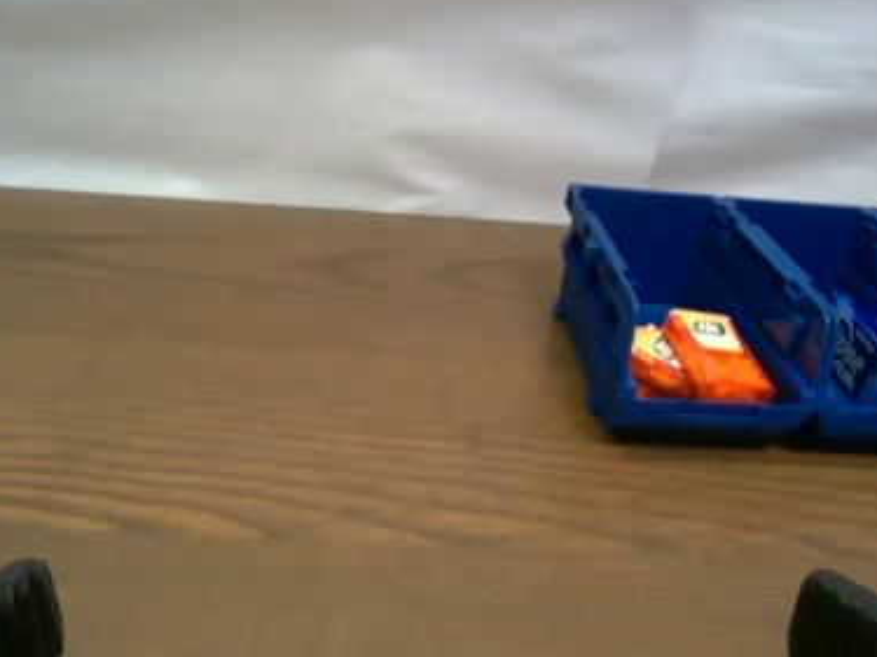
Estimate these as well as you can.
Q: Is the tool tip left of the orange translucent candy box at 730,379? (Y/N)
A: Y.
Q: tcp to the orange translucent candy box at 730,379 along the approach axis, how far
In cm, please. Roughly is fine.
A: Measured along the approach axis, the fingertips are short of the orange translucent candy box at 730,379 by 27cm.
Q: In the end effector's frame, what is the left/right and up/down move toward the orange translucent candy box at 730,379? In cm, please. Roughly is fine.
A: The sideways and vertical offset from the gripper's axis to the orange translucent candy box at 730,379 is 14cm to the right and 11cm down.
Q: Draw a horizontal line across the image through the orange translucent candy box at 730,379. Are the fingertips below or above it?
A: In the image, the fingertips are below the orange translucent candy box at 730,379.
